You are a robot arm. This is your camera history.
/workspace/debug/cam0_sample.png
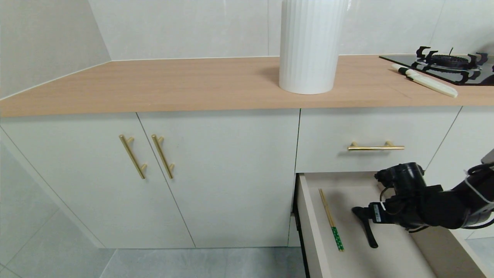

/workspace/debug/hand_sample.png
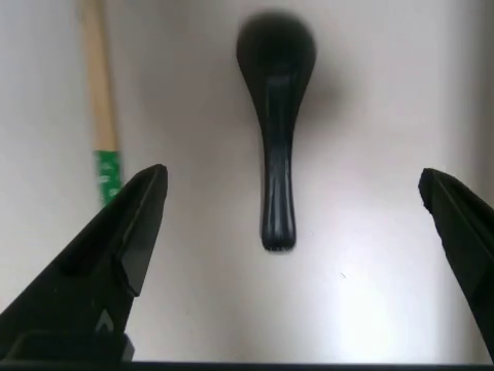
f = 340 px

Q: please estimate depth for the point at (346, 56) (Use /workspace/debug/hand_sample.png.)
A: 19.3 cm.
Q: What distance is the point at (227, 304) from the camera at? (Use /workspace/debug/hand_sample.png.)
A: 22.6 cm.
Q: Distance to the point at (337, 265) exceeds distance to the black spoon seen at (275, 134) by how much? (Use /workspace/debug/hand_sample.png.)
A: 2.9 cm.
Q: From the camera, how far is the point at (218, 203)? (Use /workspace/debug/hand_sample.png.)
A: 21.4 cm.
